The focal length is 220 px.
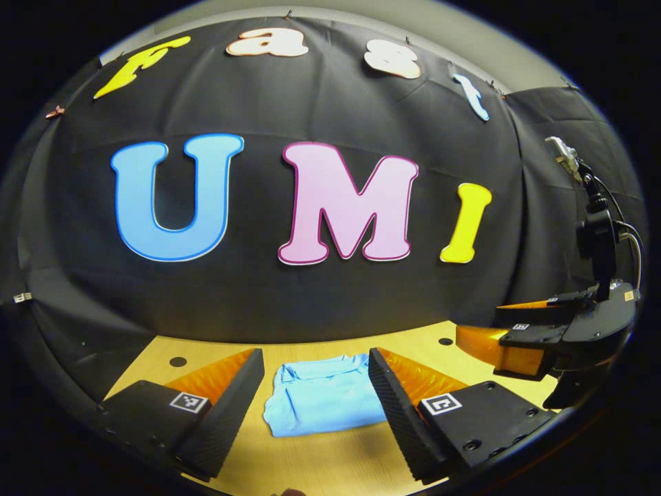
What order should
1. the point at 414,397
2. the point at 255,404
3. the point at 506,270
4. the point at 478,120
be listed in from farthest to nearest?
the point at 506,270, the point at 478,120, the point at 255,404, the point at 414,397

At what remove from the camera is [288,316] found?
0.554 m

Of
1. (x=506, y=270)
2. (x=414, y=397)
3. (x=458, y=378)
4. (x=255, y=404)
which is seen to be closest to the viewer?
(x=414, y=397)

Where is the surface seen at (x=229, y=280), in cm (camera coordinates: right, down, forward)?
(-23.4, 8.6, 47.0)

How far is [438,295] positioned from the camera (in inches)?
25.93

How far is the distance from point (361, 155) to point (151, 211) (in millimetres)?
497

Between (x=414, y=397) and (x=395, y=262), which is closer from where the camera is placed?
(x=414, y=397)

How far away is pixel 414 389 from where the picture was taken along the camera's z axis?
0.267 ft

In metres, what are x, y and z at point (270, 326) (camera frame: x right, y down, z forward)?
(-0.165, 0.248, 0.557)

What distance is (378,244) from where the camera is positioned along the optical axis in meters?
0.530

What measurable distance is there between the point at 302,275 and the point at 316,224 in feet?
0.463

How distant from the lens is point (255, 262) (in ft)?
1.540

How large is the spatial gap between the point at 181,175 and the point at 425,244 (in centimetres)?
63.8

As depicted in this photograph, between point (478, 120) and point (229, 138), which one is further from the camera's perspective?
point (478, 120)

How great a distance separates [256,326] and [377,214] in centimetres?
46.2

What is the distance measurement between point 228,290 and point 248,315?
0.338 feet

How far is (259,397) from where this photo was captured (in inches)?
14.67

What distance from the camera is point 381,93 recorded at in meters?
0.461

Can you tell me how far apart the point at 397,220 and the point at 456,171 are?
0.289m

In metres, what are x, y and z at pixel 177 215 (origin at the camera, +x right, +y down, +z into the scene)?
(-0.321, -0.080, 0.381)

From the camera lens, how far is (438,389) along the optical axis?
0.250 ft

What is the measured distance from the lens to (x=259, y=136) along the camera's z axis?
1.312 feet

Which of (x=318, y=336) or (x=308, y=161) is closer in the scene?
(x=308, y=161)
